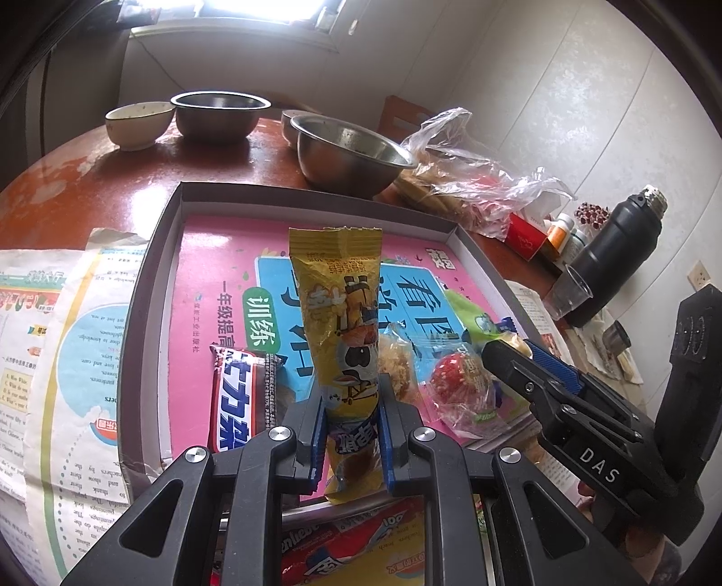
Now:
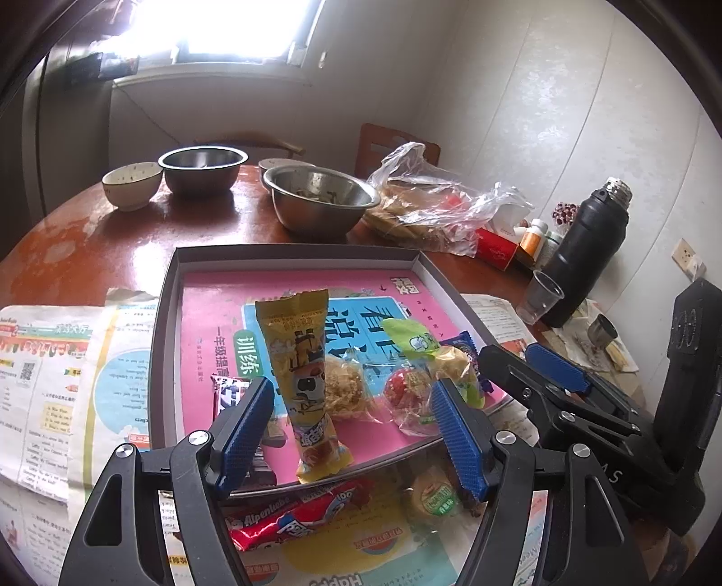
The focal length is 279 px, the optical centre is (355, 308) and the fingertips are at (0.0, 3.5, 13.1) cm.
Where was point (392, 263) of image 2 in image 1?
[427, 233]
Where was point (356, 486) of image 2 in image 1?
[408, 507]
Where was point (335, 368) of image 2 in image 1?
[383, 346]
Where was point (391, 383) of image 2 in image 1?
[443, 370]
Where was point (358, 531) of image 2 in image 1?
[393, 554]
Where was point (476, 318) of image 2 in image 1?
[517, 304]
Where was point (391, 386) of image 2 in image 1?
[443, 374]
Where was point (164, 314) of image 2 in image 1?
[155, 260]
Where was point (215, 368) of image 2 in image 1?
[216, 335]
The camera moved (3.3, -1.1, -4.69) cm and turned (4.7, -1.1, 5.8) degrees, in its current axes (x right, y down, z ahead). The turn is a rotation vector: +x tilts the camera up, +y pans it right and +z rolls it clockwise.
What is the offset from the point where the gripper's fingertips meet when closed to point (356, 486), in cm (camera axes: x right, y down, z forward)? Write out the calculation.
In image 1: (408, 507)
Lens distortion: too large to triangulate
Depth by eye ≈ 13.6 cm
Right of the camera ≈ 0.1 cm
Down from the camera ≈ 10.1 cm
From the fingertips = (right, down, depth) - fingertips = (0.1, 10.1, 13.6) - (0.0, 3.5, 13.1) = (0.1, 6.6, 0.5) cm
Between the fingers? no
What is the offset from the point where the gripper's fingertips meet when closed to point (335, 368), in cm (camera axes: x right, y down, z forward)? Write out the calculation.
In image 1: (383, 346)
Lens distortion: small
Without the rotation = (383, 346) rotated by (-4.7, 1.1, -5.8) degrees = (394, 366)
Disparity in x = 394 - 335 = 59 px
Pixels from centre = 394 - 355 = 39 px
Depth = (focal length * move right - pixels from centre * move ahead) / disparity = (279 * 3.3 - 39 * (-4.69)) / 59 = (920.7 - (-182.91)) / 59 = 1103.61 / 59 = 18.7 cm
Right of the camera = (x - centre x) * depth / focal length = (335 - 355) * 18.7 / 279 = -1.3 cm
Down from the camera = (y - centre y) * depth / focal length = (368 - 308) * 18.7 / 279 = 4.0 cm
From the fingertips = (right, down, depth) - fingertips = (-1.3, 4.0, 18.7) - (0.0, 3.5, 13.1) = (-1.3, 0.5, 5.6) cm
Between the fingers? no
